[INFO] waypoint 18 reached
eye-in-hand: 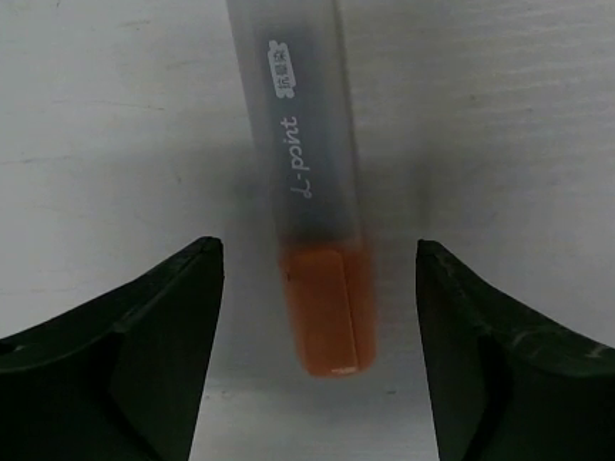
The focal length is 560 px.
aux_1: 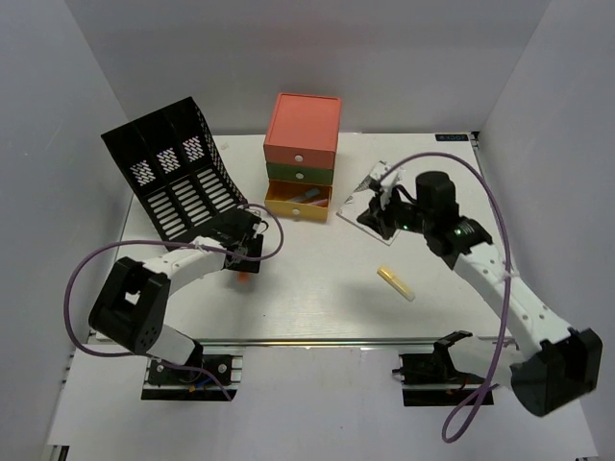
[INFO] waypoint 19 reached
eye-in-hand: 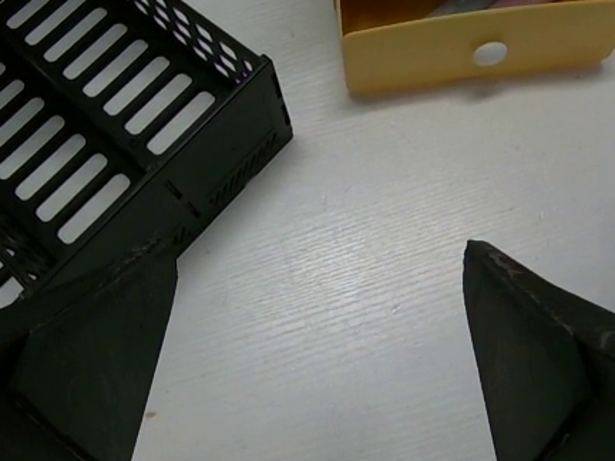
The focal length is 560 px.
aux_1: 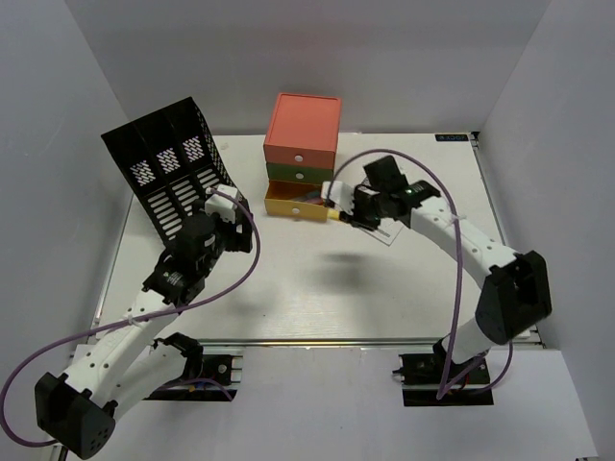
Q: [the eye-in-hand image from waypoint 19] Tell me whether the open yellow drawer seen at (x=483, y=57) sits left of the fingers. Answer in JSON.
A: {"value": false}
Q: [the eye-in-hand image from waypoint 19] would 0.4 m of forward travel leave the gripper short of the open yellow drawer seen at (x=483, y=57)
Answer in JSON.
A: {"value": false}
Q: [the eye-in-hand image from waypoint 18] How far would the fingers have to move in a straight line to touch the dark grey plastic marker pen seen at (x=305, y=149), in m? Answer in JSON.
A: {"value_m": 0.030}
